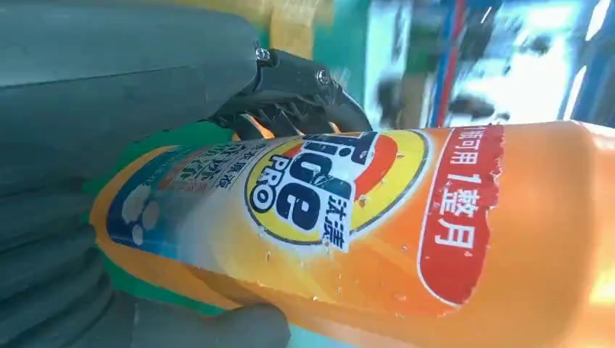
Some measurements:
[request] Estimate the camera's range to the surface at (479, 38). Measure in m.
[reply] 2.59
